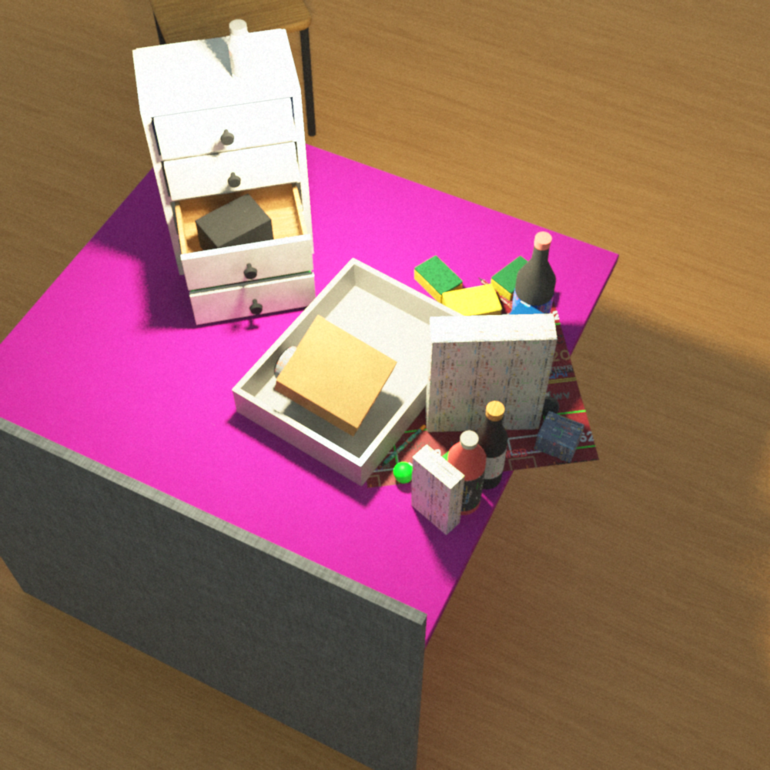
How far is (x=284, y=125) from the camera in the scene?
6.847 ft

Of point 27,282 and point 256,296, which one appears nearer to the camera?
point 256,296

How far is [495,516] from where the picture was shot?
289.5 centimetres

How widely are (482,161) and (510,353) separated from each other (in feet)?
5.974

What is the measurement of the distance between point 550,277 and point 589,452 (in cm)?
34.2

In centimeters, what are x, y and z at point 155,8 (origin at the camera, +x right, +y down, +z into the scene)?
(-69.6, -113.9, 336.0)

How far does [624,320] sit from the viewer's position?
3259 mm

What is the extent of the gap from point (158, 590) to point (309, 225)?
0.813m

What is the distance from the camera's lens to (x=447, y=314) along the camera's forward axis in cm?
222.9

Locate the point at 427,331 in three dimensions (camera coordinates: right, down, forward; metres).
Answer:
(0.088, -0.110, 2.287)

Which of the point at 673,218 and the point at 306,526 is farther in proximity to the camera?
the point at 673,218

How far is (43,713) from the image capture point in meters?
2.604

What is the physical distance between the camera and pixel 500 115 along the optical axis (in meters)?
3.757

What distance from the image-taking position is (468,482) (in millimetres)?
1948

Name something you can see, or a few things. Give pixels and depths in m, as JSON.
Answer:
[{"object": "box", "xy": [488, 369], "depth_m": 1.985}]

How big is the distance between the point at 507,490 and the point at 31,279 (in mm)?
1570

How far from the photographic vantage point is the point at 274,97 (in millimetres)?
2042

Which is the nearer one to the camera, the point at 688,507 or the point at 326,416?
the point at 326,416
